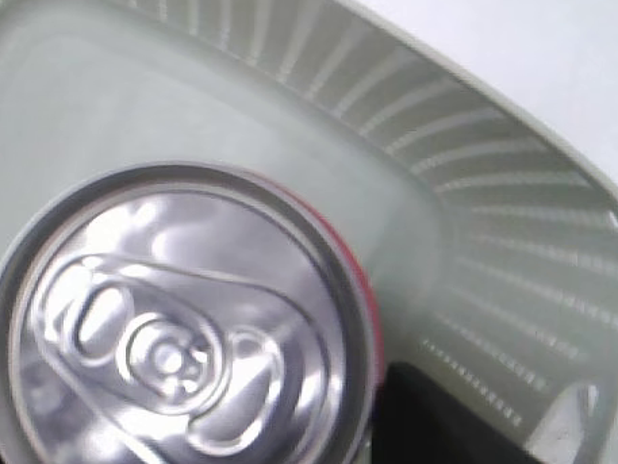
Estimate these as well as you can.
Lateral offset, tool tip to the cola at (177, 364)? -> 5 mm to the left
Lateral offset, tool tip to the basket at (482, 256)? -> 84 mm to the right
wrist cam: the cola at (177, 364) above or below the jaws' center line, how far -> 23 mm up
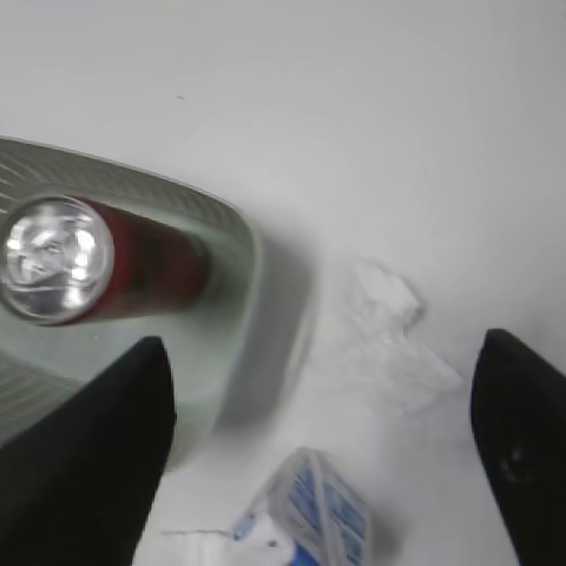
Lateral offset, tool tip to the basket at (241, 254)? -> 49 mm to the left
